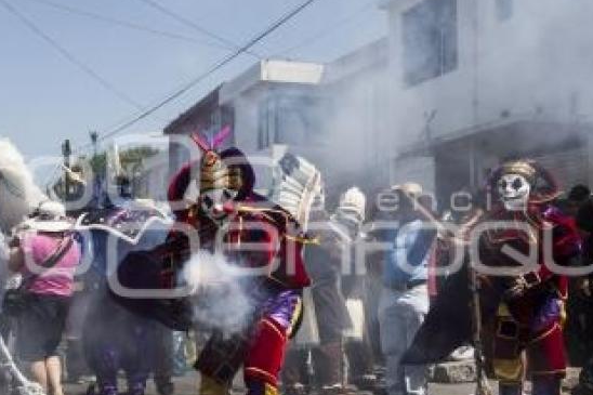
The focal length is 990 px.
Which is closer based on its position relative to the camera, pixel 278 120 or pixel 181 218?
pixel 181 218

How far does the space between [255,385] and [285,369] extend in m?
3.17

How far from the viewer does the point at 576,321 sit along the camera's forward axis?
8352 millimetres

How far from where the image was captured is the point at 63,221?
741cm

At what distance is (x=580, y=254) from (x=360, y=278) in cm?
281

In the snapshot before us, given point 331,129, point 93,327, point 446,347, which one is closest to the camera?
point 446,347

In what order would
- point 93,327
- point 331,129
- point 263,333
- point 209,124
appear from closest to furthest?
point 263,333
point 93,327
point 331,129
point 209,124

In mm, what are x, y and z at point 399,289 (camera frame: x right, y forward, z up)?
(742, 7078, -661)

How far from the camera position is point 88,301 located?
7.65 meters

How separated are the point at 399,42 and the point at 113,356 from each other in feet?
44.9

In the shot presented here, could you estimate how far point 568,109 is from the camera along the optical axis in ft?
43.3

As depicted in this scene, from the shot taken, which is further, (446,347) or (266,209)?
(446,347)

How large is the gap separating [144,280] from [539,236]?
2428 millimetres

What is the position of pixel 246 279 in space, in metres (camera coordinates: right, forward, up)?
(-0.25, 4.93, -0.41)

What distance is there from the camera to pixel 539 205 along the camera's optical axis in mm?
6124

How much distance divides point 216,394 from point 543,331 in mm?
2102

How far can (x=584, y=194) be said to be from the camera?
29.5 ft

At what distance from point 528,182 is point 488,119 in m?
10.4

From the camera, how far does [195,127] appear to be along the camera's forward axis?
33241 millimetres

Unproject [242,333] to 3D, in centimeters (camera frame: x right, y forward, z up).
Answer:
(-27, 492, -68)

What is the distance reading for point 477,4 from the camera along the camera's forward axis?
1634 cm

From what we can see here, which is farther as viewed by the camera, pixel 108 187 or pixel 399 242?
pixel 108 187

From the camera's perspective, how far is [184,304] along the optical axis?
515cm
